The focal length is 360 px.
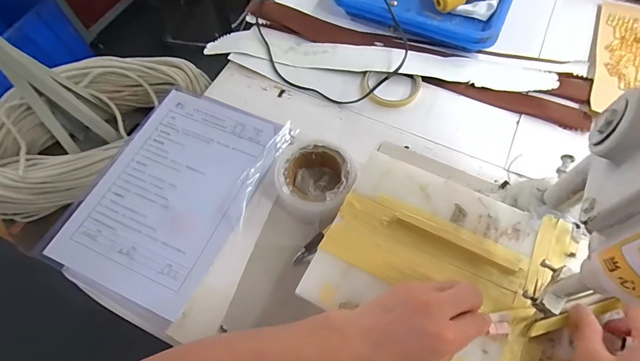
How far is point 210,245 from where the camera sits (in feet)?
1.501

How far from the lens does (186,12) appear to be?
131.9 cm

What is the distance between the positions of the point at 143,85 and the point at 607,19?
2.976ft

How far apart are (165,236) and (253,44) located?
33.8cm

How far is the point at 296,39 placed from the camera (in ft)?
1.983

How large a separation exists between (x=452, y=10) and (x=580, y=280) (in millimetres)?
467

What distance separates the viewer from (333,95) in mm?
566

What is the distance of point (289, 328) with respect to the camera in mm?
336

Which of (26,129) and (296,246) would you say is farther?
(26,129)

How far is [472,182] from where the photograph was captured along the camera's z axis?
0.494 meters

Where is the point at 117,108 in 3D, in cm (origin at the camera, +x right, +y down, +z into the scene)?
(-46.6, -16.4, 82.1)

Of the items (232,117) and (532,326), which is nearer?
(532,326)

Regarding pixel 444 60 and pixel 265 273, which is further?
pixel 444 60

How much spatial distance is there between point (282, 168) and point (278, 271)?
0.128m

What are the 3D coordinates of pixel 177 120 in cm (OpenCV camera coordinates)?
(-21.8, -9.2, 54.8)

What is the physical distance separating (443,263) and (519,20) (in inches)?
18.93

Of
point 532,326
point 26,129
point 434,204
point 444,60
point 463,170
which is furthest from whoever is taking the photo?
point 26,129

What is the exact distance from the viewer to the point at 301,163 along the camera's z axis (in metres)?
0.489

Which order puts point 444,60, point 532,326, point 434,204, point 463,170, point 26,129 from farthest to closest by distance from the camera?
point 26,129 > point 444,60 > point 463,170 > point 434,204 > point 532,326

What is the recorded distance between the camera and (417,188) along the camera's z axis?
42.2 cm

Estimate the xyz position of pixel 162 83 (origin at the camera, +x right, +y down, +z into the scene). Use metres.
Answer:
(-0.366, -0.224, 0.831)

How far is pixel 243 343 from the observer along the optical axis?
332 millimetres

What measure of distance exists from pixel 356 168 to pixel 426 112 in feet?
0.557
